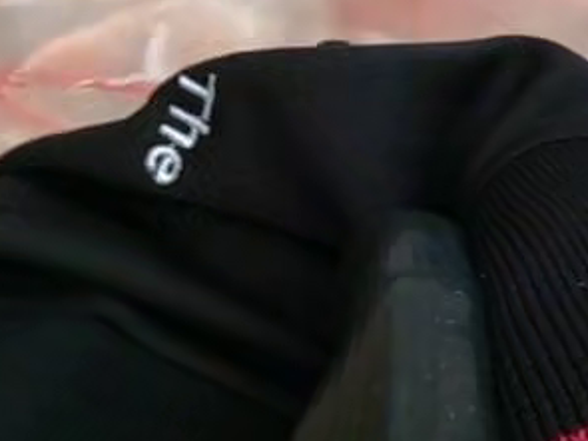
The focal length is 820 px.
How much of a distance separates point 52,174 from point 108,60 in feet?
0.352

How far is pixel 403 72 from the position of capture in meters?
0.119

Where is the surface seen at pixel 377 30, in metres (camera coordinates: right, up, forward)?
(0.028, 0.062, 0.261)

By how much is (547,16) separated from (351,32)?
0.217 ft

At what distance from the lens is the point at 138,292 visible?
14.3cm

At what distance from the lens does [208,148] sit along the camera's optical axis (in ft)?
0.447

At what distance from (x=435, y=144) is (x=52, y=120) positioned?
15.7cm

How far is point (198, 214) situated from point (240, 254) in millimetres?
10

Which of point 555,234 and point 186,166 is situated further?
point 186,166

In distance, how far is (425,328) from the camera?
0.069 meters

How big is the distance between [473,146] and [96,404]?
3.24 inches

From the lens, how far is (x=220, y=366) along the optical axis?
0.139 meters

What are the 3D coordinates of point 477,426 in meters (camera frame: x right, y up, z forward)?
(0.015, -0.017, 0.065)

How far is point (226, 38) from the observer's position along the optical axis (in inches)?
10.37

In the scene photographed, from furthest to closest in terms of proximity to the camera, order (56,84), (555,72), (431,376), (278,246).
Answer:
1. (56,84)
2. (278,246)
3. (555,72)
4. (431,376)

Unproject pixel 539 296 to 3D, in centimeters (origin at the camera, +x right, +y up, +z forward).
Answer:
(2.2, -0.7, 7.1)

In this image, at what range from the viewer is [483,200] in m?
0.091

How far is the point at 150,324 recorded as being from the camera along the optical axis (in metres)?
0.144

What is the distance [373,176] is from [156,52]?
160 mm

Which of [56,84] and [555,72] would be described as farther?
[56,84]

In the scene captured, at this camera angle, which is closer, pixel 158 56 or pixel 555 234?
pixel 555 234

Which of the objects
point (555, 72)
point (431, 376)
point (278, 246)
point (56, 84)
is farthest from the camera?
point (56, 84)

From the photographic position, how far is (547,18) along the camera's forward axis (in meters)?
0.259
